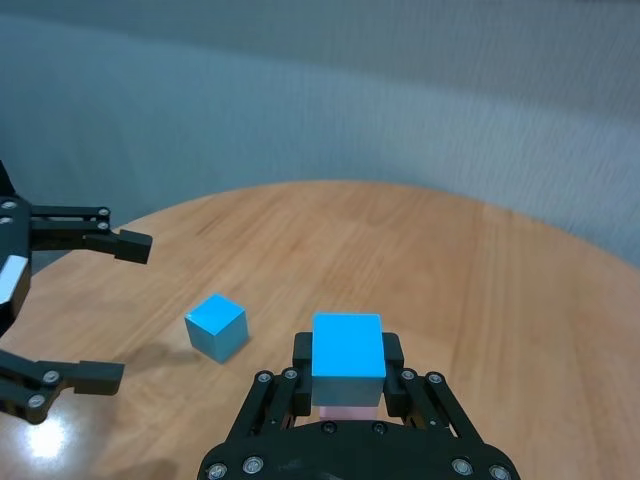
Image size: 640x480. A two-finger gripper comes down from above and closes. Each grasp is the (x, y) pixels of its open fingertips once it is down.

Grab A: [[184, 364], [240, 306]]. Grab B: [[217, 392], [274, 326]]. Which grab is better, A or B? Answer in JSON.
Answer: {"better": "A", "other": "slips"}

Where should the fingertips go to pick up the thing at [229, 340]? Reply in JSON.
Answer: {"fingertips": [[179, 361], [261, 317]]}

